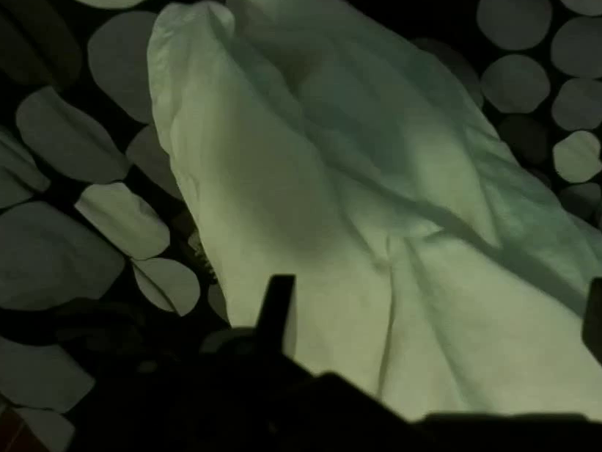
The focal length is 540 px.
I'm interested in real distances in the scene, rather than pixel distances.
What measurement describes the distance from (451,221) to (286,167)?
0.102m

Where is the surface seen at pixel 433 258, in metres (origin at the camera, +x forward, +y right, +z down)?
(0.279, 0.070, 0.017)

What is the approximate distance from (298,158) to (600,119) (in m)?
0.305

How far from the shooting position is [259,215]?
0.944 ft

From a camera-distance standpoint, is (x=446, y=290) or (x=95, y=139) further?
(x=95, y=139)

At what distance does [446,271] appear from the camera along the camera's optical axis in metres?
0.279

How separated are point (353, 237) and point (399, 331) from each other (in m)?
0.053

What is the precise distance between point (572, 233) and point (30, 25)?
42.3cm

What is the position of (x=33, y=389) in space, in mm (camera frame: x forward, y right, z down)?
(578, -277, 171)

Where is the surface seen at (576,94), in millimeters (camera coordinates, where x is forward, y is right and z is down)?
(426, 225, -107)

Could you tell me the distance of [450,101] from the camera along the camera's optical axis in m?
0.365

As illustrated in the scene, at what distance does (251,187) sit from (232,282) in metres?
0.055

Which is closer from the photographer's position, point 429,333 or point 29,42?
point 429,333

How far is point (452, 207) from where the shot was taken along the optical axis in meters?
0.314

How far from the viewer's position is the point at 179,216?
53.2cm

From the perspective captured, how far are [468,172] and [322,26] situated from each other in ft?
0.457

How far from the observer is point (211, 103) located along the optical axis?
0.295 m

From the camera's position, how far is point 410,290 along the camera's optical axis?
0.270 meters

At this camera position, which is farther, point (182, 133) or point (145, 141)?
point (145, 141)

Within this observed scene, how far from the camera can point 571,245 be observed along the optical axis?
1.105 ft

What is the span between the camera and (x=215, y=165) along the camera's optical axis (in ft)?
0.969
